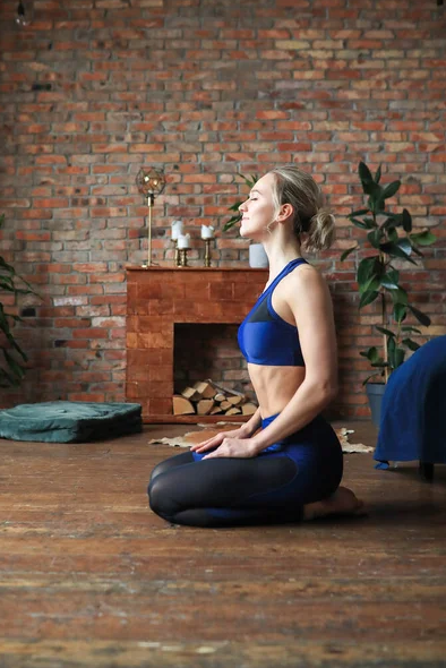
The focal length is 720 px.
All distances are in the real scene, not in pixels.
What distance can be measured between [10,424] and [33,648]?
2.82 m

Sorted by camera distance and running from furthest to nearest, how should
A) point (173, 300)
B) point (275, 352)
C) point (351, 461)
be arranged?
point (173, 300) → point (351, 461) → point (275, 352)

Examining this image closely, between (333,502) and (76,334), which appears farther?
(76,334)

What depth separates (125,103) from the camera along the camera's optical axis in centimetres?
519

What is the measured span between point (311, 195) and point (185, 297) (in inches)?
108

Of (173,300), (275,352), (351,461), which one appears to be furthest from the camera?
(173,300)

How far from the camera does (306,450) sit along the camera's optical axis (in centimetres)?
203

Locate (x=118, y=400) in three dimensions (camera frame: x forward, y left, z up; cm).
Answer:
(520, 75, -48)

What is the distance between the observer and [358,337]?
5.18 m

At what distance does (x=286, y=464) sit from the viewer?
2.01 metres

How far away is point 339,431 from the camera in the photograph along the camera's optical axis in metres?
4.40

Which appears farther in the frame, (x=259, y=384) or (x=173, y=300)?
(x=173, y=300)

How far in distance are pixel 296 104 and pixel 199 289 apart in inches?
61.0

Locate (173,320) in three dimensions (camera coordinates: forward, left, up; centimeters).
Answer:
(482, 33, 9)

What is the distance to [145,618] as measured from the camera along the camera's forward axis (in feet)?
4.57

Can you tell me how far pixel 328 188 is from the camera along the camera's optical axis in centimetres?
519

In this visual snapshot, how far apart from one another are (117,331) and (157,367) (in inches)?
21.9

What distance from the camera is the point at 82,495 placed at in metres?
2.55

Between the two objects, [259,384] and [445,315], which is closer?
[259,384]

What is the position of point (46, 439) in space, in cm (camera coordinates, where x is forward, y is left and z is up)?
(387, 94, -57)

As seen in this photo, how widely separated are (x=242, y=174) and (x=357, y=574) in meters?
3.92

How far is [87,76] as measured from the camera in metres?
5.19

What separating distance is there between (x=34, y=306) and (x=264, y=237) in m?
3.36
